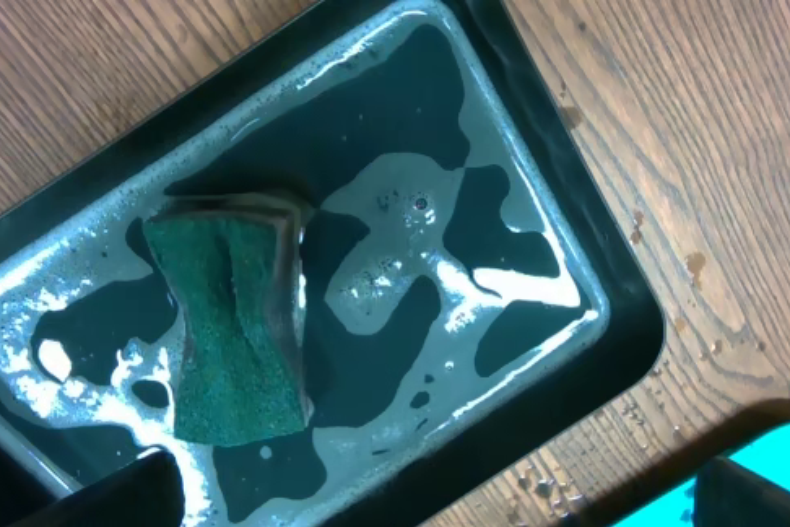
- In the direction the gripper is pointing, how far off is the sponge at (226, 254)?
- 10.6 centimetres
- Camera-to-tray at (481, 331) range?
- 24.6 centimetres
- lateral offset of the sponge at (226, 254) from the gripper fingers?
- left: 7.6 centimetres
- Left or right of the gripper: the tray at (481, 331)?
- right
